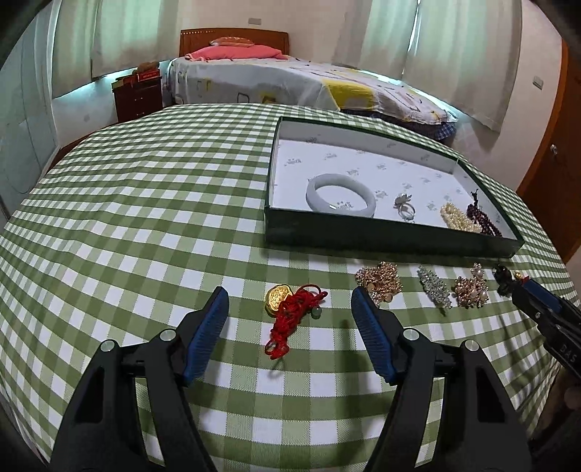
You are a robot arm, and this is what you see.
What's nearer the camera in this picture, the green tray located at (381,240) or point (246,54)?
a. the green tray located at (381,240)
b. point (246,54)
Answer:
a. the green tray located at (381,240)
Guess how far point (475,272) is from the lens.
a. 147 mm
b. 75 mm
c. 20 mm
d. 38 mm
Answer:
a. 147 mm
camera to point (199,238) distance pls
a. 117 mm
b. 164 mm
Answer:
b. 164 mm
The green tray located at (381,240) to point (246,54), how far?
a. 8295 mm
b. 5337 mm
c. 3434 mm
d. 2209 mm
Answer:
d. 2209 mm
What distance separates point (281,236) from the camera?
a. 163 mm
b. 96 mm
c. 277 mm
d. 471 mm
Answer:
a. 163 mm
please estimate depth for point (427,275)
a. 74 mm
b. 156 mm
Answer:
b. 156 mm
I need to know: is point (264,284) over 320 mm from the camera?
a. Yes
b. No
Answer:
b. No
